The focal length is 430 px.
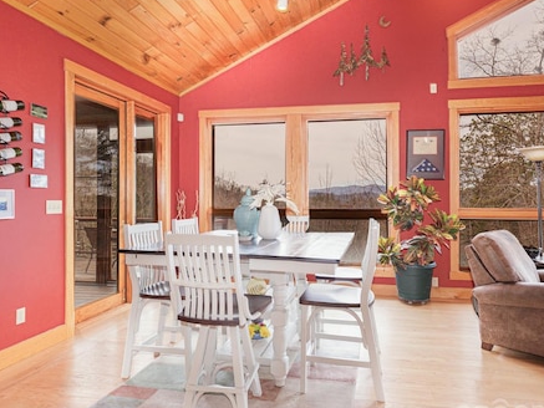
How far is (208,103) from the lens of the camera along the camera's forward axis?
5579 millimetres

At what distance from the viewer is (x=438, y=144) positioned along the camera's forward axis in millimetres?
4927

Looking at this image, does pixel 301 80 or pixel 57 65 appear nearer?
pixel 57 65

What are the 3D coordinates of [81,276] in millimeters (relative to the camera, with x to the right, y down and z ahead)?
(-1845, 703, 4204)

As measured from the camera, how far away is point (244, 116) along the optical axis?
215 inches

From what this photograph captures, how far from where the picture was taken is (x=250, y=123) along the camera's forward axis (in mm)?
5583

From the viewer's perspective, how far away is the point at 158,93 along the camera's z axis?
17.0 ft

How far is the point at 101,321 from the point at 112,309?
385 millimetres

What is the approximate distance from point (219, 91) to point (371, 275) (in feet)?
12.4

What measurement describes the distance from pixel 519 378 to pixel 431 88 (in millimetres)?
3288

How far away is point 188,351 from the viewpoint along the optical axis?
2641 millimetres

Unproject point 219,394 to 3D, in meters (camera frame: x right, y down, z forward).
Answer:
(-0.31, 1.14, 2.59)

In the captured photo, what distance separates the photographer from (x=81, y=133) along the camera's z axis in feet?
13.3

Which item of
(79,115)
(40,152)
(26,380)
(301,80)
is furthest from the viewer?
(301,80)

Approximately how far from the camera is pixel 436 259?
4.98m

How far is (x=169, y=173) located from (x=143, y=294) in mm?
2752

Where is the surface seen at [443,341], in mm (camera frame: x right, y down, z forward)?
(1391, 1111, 3492)

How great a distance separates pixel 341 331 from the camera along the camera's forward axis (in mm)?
3746

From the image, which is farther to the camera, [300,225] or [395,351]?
[300,225]

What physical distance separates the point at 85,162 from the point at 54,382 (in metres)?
2.08

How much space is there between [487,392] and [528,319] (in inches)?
28.8

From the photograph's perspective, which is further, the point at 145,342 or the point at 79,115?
the point at 79,115

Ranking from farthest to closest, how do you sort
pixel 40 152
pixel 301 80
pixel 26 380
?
pixel 301 80
pixel 40 152
pixel 26 380
